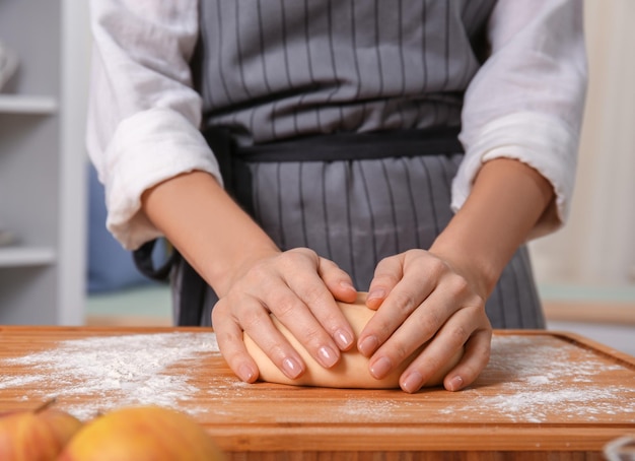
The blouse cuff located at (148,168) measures 11.9cm across.
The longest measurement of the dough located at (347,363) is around 14.6cm.
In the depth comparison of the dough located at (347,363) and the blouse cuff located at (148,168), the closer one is the dough.
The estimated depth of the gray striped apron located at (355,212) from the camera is 123.0cm.
